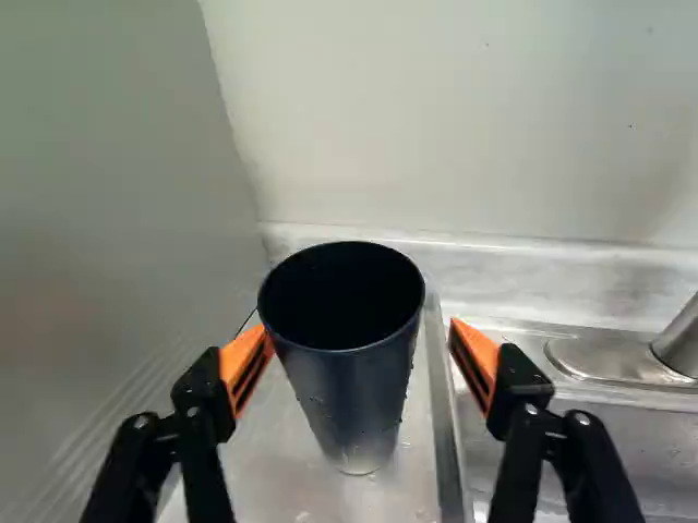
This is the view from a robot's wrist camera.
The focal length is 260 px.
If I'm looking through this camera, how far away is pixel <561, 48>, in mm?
230
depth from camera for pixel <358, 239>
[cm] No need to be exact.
36
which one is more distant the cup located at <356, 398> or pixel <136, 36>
pixel <136, 36>
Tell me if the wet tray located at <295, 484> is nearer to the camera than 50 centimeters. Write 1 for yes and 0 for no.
1
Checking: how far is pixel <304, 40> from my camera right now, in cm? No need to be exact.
26
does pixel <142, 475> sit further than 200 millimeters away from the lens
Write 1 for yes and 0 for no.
0
